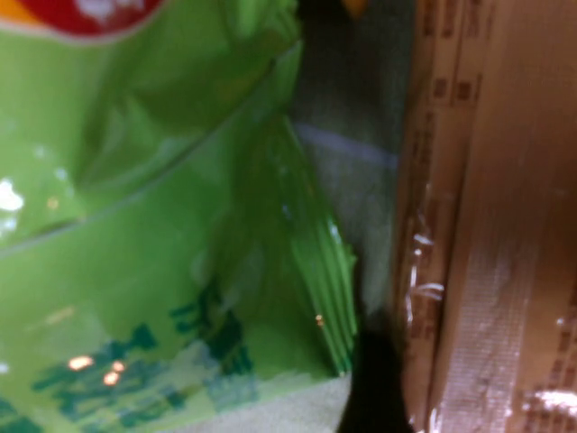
Question: Kindly provide the distance between the surface at (487, 285) and the surface at (487, 185).
Answer: 0.019m

Question: How distant is the surface at (462, 106) from the surface at (318, 271)?
Answer: 0.039m

Question: Please report the distance between the lens and the surface at (394, 184).
Answer: 0.112m

Question: distance camera the surface at (462, 106)
Answer: 0.093m

Question: Now find how far the surface at (268, 227) is from the surface at (346, 60).
Answer: 0.036m

Question: From the camera, how far is the surface at (487, 285)?
Answer: 0.101m

